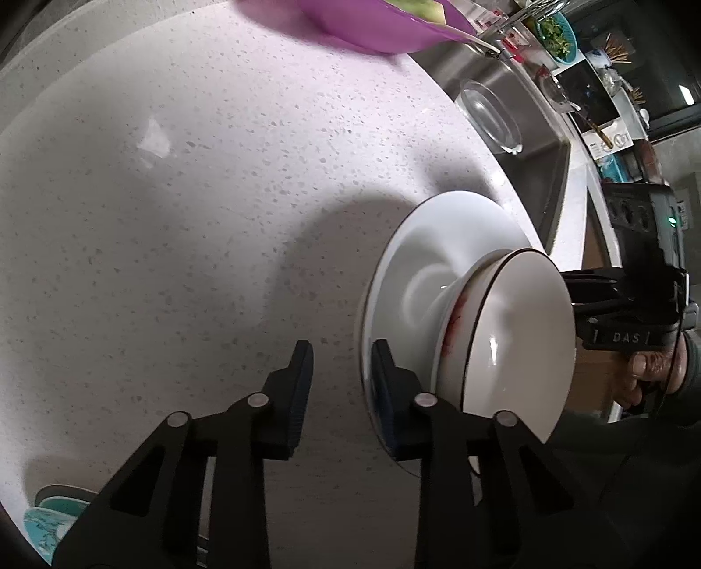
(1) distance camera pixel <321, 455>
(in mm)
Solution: around 144 millimetres
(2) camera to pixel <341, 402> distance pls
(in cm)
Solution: around 15.5 centimetres
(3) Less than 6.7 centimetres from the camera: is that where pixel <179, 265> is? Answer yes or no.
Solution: no
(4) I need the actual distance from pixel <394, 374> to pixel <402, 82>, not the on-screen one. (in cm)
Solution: around 28.0 centimetres
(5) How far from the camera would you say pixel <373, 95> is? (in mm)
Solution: around 202 millimetres
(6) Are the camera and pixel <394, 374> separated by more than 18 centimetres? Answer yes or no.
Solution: no
